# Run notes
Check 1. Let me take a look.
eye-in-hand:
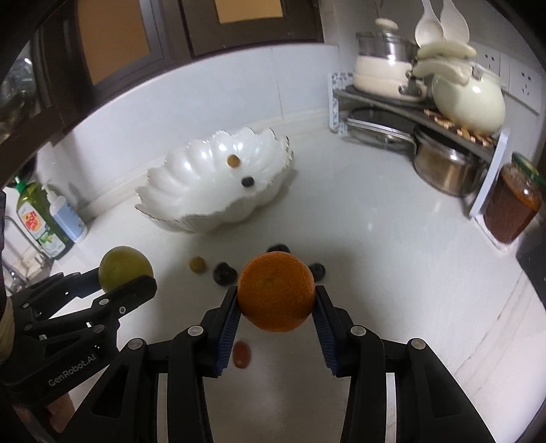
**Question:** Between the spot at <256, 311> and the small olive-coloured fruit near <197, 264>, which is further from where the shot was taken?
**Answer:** The small olive-coloured fruit near <197, 264> lies farther out.

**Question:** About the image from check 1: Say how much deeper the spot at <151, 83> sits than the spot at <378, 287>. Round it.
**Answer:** The spot at <151, 83> is farther by 9 cm.

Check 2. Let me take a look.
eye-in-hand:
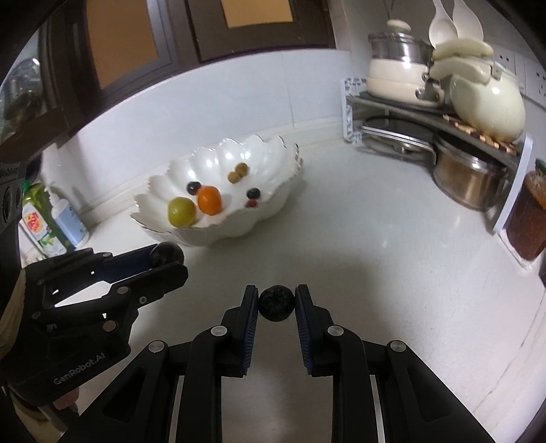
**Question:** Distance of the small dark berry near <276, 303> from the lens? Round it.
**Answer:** Close to 11 cm.

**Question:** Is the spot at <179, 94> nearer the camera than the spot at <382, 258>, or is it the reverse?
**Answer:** That's the spot at <382, 258>.

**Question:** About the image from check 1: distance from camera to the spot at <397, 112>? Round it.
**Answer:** Estimated at 29 cm.

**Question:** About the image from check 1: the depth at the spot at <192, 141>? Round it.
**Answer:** Roughly 41 cm from the viewpoint.

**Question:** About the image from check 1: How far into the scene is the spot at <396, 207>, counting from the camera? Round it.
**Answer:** Around 30 cm.

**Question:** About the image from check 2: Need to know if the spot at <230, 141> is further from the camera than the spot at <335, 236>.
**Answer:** Yes.

